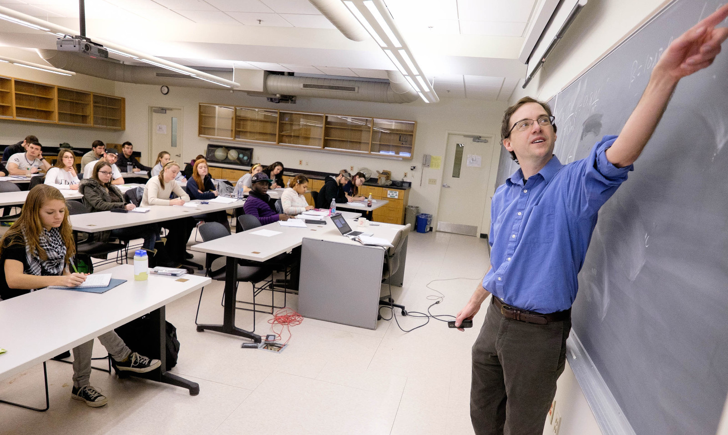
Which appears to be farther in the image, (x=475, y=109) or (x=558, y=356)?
(x=475, y=109)

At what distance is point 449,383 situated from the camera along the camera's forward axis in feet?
9.87

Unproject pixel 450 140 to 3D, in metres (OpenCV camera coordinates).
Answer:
(1.95, -1.73, 9.27)

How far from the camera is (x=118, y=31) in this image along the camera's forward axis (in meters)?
5.98

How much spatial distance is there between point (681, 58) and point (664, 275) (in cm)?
52

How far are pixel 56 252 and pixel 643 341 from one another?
2839mm

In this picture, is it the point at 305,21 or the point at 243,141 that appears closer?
the point at 305,21

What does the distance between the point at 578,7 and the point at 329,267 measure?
9.00 ft

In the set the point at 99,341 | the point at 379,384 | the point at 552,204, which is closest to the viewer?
the point at 552,204

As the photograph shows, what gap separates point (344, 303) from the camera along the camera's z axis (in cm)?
384

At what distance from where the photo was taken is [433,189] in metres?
9.41

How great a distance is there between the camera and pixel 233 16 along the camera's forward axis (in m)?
5.20

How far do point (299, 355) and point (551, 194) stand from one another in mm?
2487

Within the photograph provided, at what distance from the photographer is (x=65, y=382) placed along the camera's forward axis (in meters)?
2.56

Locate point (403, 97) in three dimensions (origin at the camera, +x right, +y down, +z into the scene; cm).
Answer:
(74, -224, 773)

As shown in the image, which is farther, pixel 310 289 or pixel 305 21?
pixel 305 21

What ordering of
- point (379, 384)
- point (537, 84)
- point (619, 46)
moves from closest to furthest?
point (619, 46), point (379, 384), point (537, 84)

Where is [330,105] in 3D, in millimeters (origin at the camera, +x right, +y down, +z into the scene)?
(-784, -2600, 9547)

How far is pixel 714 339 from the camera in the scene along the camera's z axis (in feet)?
2.70

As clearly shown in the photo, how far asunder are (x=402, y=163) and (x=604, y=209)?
8.02 m

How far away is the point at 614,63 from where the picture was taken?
1.81 metres

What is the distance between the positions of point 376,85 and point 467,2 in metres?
3.99

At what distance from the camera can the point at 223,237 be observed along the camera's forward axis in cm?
382
